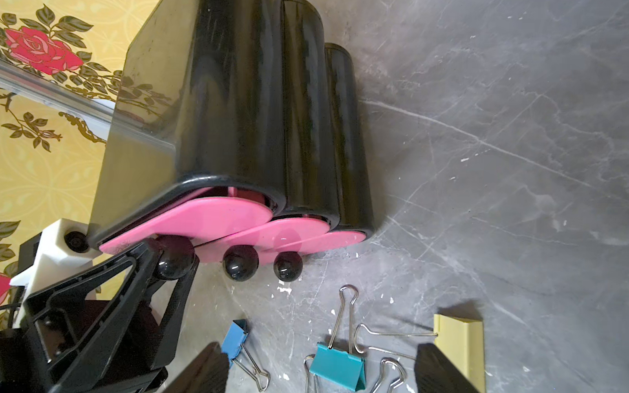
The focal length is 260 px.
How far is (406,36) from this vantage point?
0.301 metres

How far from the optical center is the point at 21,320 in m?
0.166

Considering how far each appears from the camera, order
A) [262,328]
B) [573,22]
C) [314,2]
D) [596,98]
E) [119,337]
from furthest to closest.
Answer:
[314,2]
[262,328]
[573,22]
[596,98]
[119,337]

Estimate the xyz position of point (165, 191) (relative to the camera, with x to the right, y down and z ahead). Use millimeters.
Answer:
(-79, -3, 141)

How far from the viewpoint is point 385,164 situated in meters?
0.275

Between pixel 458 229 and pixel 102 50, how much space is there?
28.15 inches

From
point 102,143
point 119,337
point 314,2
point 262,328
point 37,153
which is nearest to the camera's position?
point 119,337

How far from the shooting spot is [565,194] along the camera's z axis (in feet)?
0.607

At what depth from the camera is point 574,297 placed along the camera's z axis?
16.9 cm

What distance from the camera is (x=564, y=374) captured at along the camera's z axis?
162 mm

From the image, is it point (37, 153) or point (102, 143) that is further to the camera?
point (102, 143)

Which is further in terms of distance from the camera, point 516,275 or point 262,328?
point 262,328

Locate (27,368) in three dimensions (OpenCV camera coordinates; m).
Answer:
(-0.168, 0.093, 0.152)

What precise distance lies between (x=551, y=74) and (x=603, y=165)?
7.7 centimetres

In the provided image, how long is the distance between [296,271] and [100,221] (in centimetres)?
16.7

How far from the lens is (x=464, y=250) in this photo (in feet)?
0.700

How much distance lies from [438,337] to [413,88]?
221 mm

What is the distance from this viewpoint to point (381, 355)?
0.232 m

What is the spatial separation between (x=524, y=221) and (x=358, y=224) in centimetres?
12.1

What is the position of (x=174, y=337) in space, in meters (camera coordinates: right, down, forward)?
(-0.106, 0.099, 0.196)

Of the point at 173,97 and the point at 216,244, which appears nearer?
the point at 173,97

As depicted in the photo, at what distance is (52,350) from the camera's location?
0.150 m
